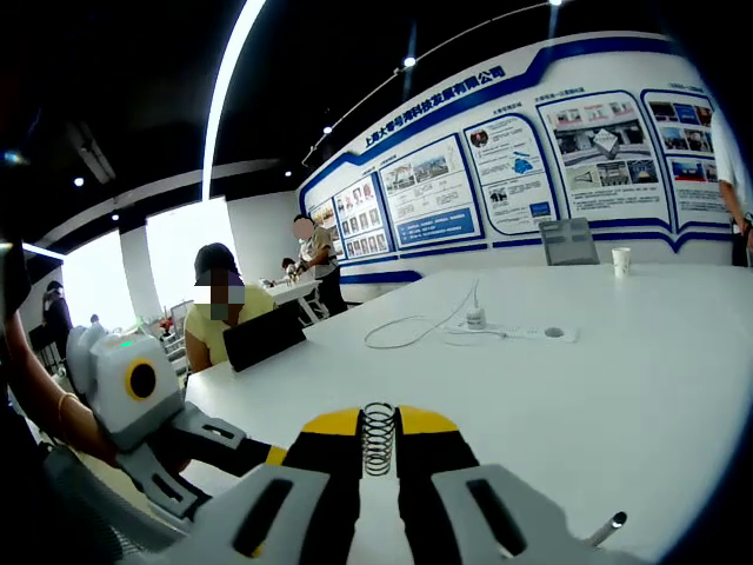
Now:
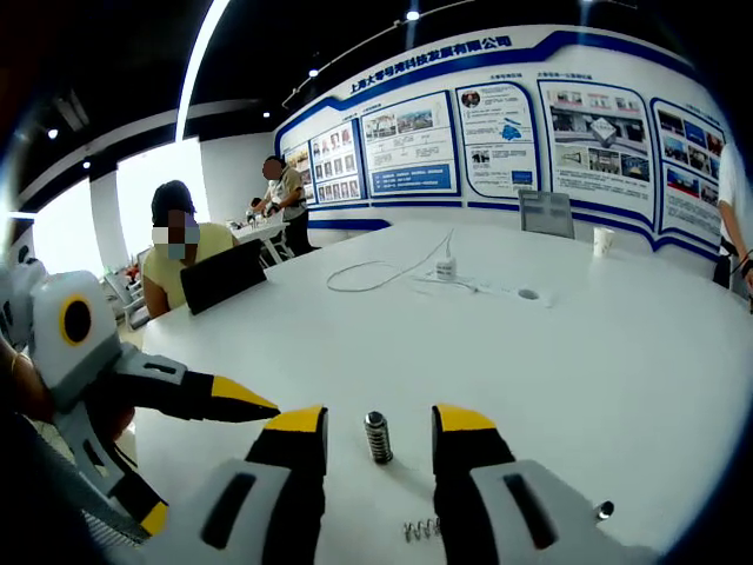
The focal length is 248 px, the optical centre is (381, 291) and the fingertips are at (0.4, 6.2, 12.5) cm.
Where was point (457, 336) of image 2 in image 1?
[489, 382]
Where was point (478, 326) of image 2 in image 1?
[508, 371]
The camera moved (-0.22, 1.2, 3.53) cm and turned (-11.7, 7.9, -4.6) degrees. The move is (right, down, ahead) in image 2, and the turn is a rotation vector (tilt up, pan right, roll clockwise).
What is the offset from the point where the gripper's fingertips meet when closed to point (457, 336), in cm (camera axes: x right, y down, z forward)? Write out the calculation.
In image 1: (489, 382)
Lens distortion: too large to triangulate
Depth by eye ≈ 31.0 cm
Right of the camera ≈ 9.9 cm
Down from the camera ≈ 5.9 cm
Offset = (right, down, depth) − fingertips = (9.9, 5.9, 31.0) − (0.4, 6.2, 12.5) = (9.5, -0.3, 18.5) cm
If I closed now, would that point be between the fingertips? no
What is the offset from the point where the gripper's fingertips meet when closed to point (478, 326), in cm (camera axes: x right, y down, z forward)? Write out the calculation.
In image 1: (508, 371)
Lens distortion: too large to triangulate
Depth by eye ≈ 32.2 cm
Right of the camera ≈ 13.4 cm
Down from the camera ≈ 4.9 cm
Offset = (right, down, depth) − fingertips = (13.4, 4.9, 32.2) − (0.4, 6.2, 12.5) = (13.0, -1.3, 19.7) cm
If I closed now, would that point be between the fingertips? no
